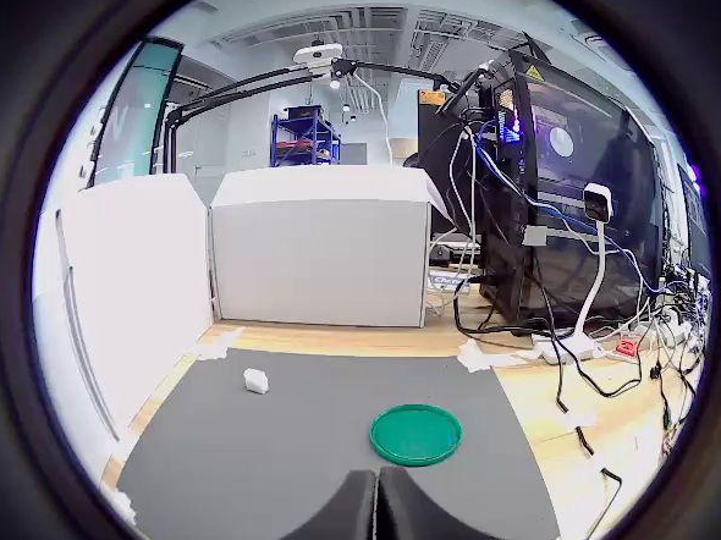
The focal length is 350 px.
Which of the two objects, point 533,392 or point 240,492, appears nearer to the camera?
point 240,492

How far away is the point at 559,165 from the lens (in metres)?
0.413

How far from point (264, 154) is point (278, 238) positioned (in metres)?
3.925

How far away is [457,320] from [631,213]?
42.8cm

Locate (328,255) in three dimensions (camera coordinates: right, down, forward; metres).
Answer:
(-0.047, -0.020, 0.507)

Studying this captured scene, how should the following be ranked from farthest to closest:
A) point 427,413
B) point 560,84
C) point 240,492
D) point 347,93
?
point 347,93 > point 560,84 > point 427,413 > point 240,492

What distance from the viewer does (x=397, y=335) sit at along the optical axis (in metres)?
0.506

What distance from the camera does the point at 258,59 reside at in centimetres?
376.5

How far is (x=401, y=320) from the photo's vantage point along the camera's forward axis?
0.530 metres

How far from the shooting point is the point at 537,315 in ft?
1.568

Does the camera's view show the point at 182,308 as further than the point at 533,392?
Yes

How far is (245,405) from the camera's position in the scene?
1.075 feet

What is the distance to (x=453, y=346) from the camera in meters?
0.464

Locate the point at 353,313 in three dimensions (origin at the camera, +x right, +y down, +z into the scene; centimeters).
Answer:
(-1.0, 6.6, 53.2)

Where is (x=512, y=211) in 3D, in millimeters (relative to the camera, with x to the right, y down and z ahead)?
(235, -94, 487)

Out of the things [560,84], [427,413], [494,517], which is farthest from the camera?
[560,84]

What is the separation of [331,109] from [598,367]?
18.026ft

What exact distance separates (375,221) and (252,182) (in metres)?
0.211

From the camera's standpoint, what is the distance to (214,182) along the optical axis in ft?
13.157

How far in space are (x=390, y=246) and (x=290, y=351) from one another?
0.667ft

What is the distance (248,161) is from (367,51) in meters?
2.496

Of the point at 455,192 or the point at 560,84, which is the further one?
the point at 455,192

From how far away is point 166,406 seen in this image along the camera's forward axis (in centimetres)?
29.7
